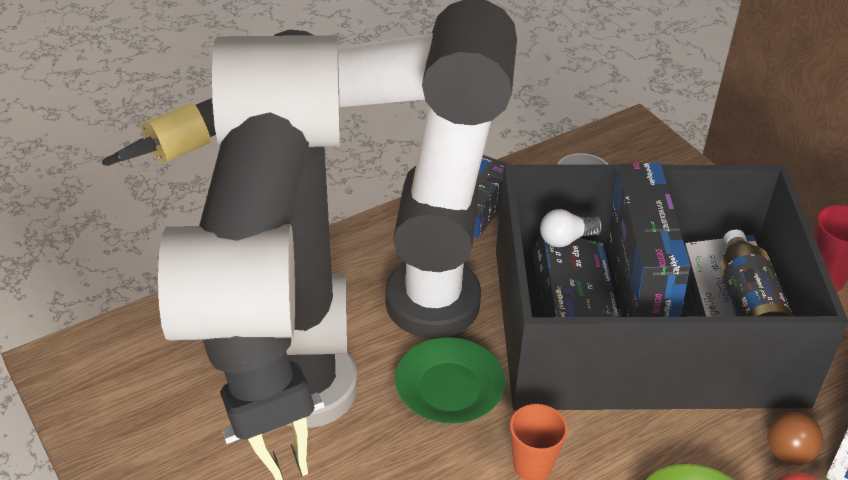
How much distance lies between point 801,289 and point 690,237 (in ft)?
0.695

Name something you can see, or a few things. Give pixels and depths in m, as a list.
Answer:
- box (574, 280): 1.525 m
- bottle (751, 279): 1.483 m

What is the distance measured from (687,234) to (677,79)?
6.326ft

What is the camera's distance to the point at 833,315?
1.424 m

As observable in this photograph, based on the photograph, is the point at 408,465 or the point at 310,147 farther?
the point at 408,465

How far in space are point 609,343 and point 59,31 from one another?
2714 mm

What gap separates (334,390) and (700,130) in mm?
2141

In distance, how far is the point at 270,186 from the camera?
38.77 inches

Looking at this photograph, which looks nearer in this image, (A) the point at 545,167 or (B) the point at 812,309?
(B) the point at 812,309

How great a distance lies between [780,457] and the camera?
1430mm

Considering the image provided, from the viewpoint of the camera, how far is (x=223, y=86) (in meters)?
0.983

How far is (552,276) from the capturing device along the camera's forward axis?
1.518 metres

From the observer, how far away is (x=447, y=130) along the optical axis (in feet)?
4.492

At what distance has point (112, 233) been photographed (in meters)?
2.955

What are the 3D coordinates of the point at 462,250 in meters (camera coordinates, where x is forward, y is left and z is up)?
(1.479, -0.050, -0.014)

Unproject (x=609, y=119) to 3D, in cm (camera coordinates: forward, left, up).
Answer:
(196.3, -31.9, 20.7)

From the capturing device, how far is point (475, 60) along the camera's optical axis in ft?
4.181

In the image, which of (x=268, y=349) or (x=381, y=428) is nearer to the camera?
(x=268, y=349)
